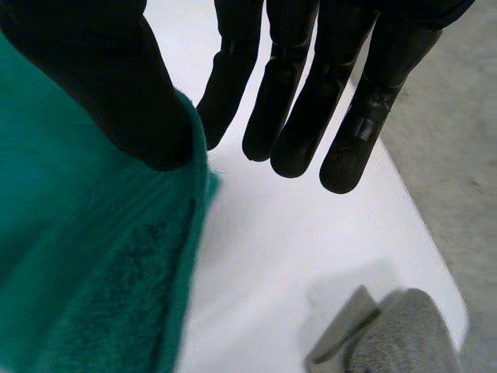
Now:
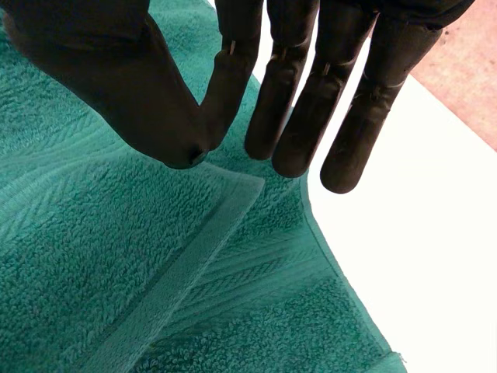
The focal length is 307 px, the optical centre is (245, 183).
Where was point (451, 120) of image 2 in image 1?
[385, 166]
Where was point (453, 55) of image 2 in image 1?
[404, 113]
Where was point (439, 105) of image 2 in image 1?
[382, 150]
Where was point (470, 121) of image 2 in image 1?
[402, 170]
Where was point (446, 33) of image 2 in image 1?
[404, 93]
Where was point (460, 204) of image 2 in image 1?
[349, 238]
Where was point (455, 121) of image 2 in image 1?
[389, 167]
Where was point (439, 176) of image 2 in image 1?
[344, 213]
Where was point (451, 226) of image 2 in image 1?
[331, 253]
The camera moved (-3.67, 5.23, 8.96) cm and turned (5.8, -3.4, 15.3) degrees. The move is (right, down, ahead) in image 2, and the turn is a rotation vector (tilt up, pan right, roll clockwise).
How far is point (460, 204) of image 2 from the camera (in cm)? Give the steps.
Match in image 1: (349, 238)
Lens distortion: small
With the camera's turn undone = (349, 238) rotated by (-5.8, 3.4, -15.3) degrees = (387, 239)
Disparity in x = 387 - 460 = -73 px
Pixels from centre = 387 - 245 = 142 px
Depth = (focal length * move right - pixels from centre * move ahead) / disparity = (307 * (-3.67) - 142 * 8.96) / (-73) = (-1126.69 - 1272.32) / (-73) = -2399.01 / (-73) = 32.9 cm
